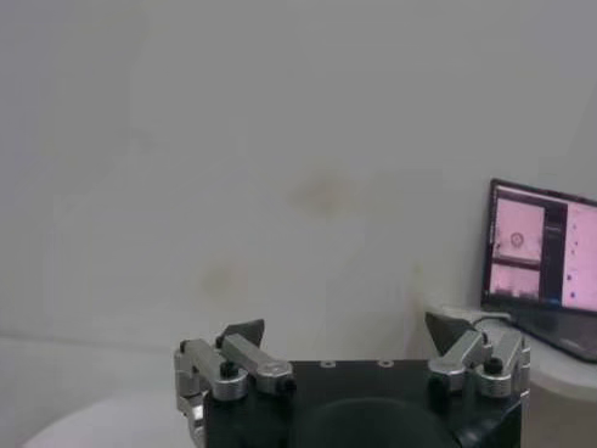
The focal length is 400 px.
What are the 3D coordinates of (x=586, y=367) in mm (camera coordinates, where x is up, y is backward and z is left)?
(-181, -474, -366)

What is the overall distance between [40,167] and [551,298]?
0.953 meters

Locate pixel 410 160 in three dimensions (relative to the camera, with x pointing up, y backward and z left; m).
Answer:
(0.123, -0.762, -0.217)

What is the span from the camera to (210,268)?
717 mm

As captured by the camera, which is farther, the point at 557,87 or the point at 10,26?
the point at 557,87

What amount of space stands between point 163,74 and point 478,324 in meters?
0.665

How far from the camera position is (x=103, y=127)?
0.689 m

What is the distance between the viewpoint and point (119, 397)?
0.493 meters

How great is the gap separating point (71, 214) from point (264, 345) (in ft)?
1.291

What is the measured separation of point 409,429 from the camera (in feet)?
0.401

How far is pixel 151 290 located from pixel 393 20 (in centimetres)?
66.0

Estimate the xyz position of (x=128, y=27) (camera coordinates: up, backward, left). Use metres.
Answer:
(0.326, -0.689, 0.281)

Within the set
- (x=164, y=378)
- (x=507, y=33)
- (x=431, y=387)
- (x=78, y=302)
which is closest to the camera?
(x=431, y=387)

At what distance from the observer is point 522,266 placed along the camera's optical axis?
0.760m

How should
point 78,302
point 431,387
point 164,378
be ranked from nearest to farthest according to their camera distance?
point 431,387 → point 164,378 → point 78,302

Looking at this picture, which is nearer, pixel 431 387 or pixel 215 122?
pixel 431 387

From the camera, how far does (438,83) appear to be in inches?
30.16

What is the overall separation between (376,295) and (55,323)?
557 millimetres

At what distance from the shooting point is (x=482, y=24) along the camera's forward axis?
77.6 centimetres

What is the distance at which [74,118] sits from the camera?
68.4 centimetres

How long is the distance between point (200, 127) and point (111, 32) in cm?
20.6

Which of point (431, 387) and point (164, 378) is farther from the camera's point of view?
point (164, 378)

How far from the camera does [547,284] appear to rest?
759 millimetres
